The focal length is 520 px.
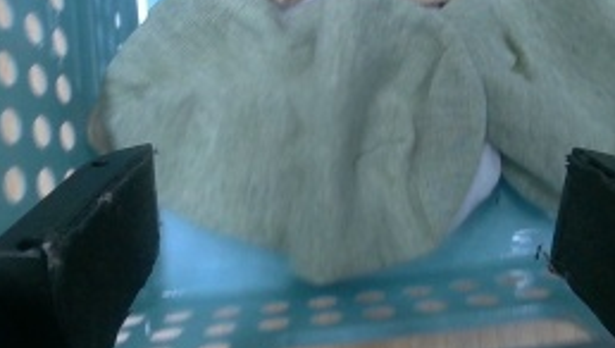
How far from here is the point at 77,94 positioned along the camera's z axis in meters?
0.168

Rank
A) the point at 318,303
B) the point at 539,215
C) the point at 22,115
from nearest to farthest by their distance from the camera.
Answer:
the point at 22,115 → the point at 318,303 → the point at 539,215

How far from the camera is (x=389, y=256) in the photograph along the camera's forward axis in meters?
0.147

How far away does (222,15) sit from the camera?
0.527 ft

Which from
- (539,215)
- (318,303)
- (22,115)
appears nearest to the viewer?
(22,115)

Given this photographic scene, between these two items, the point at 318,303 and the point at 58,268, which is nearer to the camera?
the point at 58,268

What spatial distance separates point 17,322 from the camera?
66 millimetres

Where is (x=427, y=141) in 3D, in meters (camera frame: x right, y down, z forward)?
(0.035, -0.009, 0.150)

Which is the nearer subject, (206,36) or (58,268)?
(58,268)

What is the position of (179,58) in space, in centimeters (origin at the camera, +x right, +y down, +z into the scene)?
(-4.1, -3.7, 16.5)

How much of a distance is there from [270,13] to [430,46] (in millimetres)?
51

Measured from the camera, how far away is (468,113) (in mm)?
150

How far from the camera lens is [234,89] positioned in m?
0.160

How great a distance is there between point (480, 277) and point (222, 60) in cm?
10.8

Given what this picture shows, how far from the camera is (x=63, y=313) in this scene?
6.6cm

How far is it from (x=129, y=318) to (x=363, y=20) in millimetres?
115

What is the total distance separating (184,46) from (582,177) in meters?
0.122

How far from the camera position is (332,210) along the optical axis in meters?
0.142

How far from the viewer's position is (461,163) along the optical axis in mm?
151

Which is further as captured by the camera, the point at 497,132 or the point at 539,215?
the point at 539,215

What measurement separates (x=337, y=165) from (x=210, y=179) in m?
0.045

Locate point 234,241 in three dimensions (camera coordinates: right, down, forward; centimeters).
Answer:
(-2.5, 2.4, 18.2)

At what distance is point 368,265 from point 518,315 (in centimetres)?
4.1
